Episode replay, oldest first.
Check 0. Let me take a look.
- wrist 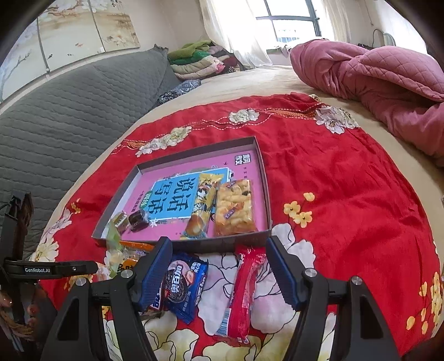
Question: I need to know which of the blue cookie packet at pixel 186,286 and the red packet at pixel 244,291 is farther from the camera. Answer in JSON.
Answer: {"value": "blue cookie packet"}

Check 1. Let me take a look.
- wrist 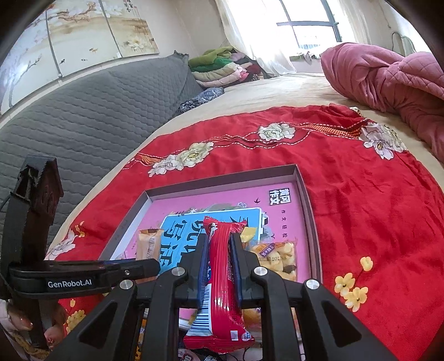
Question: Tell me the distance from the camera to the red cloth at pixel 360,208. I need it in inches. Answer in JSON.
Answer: {"value_in": 6.3}

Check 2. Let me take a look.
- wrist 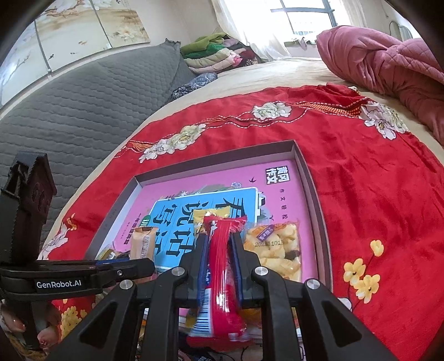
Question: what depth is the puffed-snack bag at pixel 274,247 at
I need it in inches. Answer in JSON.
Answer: {"value_in": 4.7}

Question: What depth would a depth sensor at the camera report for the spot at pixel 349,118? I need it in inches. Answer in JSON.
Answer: {"value_in": 9.3}

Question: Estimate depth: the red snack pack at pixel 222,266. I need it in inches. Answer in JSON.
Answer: {"value_in": 4.1}

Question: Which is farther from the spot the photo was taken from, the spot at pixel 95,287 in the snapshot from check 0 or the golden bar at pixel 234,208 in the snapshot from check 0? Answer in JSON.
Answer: {"value": "golden bar at pixel 234,208 in the snapshot from check 0"}

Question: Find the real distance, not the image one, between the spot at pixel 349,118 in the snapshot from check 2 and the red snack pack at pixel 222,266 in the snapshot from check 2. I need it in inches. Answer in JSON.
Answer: {"value_in": 13.5}

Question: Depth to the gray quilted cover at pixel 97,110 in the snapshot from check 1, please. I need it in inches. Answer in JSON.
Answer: {"value_in": 24.7}

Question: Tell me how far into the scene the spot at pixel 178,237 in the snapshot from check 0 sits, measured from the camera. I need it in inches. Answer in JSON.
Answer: {"value_in": 9.1}

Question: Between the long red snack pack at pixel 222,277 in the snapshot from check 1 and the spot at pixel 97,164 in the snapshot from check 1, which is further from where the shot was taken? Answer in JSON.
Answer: {"value": "spot at pixel 97,164 in the snapshot from check 1"}

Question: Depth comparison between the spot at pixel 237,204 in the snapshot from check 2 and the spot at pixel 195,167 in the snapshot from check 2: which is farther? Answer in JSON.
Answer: {"value": "spot at pixel 195,167 in the snapshot from check 2"}

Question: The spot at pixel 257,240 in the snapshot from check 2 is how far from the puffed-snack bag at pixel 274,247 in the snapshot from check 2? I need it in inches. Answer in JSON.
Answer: {"value_in": 0.6}

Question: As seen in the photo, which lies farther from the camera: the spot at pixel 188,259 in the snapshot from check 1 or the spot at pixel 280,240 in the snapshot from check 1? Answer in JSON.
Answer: {"value": "spot at pixel 280,240 in the snapshot from check 1"}

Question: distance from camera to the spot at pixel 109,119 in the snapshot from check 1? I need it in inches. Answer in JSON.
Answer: {"value_in": 27.5}

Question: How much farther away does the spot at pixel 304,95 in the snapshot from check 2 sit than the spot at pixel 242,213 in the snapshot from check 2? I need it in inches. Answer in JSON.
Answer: {"value_in": 5.7}

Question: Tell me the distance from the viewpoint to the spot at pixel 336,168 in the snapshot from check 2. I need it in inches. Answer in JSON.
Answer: {"value_in": 6.8}

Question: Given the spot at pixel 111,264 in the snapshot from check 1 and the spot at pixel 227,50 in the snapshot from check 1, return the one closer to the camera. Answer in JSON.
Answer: {"value": "spot at pixel 111,264 in the snapshot from check 1"}

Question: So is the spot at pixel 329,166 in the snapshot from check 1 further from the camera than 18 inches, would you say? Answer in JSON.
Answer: {"value": false}

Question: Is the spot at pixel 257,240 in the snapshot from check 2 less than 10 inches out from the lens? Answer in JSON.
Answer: {"value": true}

